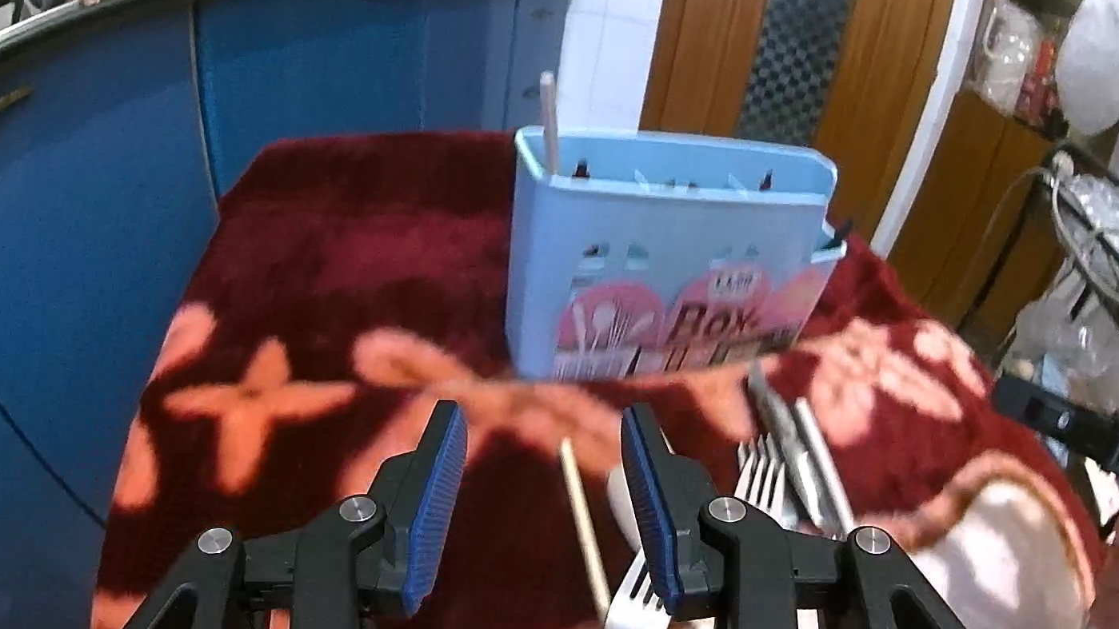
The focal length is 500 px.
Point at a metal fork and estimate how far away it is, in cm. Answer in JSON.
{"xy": [637, 622], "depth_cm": 14.5}
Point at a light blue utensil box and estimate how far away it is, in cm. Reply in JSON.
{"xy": [689, 250], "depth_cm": 21.0}
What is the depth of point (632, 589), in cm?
15.5
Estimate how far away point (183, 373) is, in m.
0.210
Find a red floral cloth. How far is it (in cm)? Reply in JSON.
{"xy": [348, 290], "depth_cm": 28.1}
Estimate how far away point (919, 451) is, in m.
0.219
